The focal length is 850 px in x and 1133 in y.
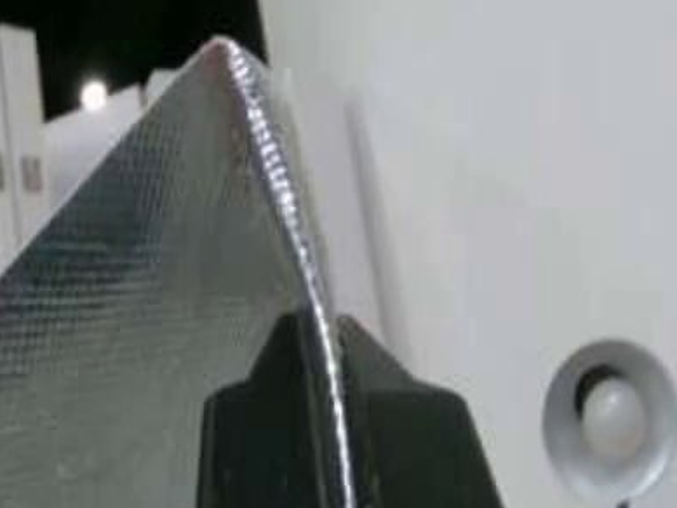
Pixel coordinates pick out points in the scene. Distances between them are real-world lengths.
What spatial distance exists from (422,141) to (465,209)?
14.2 cm

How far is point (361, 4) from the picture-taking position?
1.665 meters

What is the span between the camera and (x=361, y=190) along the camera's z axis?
1.644 m

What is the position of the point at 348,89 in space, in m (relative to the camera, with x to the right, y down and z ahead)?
(0.015, -0.239, 1.705)

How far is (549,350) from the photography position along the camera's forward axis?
1.270m

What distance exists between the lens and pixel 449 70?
1445mm

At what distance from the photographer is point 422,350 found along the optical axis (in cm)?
150.6

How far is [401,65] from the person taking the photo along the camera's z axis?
1555 millimetres

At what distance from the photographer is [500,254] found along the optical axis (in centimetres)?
135.0

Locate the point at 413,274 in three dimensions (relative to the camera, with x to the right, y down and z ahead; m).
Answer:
(0.128, 0.031, 1.534)

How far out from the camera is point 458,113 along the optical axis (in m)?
1.427

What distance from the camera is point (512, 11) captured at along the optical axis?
4.336 feet

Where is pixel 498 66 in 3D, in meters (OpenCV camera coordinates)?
(0.241, -0.212, 1.350)
